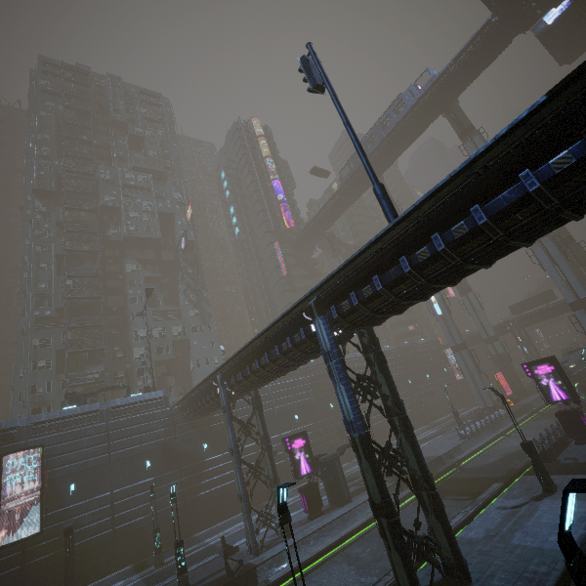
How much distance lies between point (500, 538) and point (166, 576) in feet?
70.5

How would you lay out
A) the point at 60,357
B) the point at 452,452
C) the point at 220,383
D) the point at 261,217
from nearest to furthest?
1. the point at 220,383
2. the point at 452,452
3. the point at 60,357
4. the point at 261,217

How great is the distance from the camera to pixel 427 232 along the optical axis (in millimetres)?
9878

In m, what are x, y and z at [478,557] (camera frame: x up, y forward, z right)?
(-11.06, 13.24, 7.76)

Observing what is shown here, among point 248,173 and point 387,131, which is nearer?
point 387,131

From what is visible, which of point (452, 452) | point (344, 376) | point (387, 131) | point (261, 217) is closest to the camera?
point (344, 376)

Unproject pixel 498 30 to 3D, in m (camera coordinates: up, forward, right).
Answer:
(31.04, 36.26, 24.31)

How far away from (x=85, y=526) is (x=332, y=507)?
68.3ft

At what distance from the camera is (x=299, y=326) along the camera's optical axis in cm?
1585

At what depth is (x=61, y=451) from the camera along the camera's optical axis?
91.9 feet

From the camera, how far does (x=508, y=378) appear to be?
165 ft

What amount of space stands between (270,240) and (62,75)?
168 ft

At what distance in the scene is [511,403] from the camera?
148ft

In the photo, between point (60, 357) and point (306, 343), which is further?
point (60, 357)

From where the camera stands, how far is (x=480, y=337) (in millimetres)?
60696

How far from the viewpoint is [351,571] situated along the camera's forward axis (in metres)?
17.5

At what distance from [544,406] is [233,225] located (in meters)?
69.2

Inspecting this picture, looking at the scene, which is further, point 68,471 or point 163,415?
point 163,415

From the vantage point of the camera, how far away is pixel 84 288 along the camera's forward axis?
45.9m

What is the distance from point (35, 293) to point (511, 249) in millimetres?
55401

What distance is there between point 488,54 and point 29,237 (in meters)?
70.9

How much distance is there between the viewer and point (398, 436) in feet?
44.0

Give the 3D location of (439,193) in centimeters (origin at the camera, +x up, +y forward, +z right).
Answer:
(298, 929, 441)
